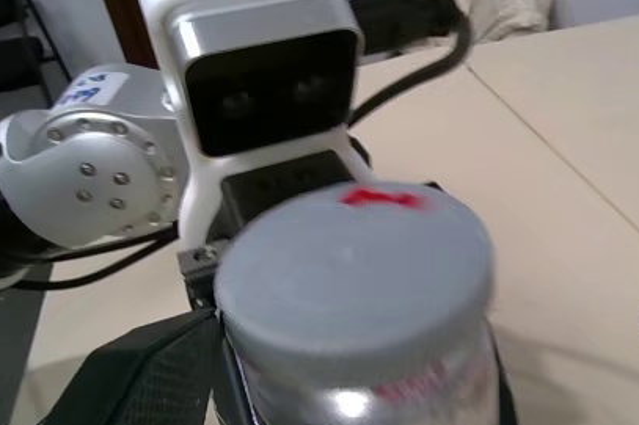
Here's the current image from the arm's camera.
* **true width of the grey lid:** 5cm
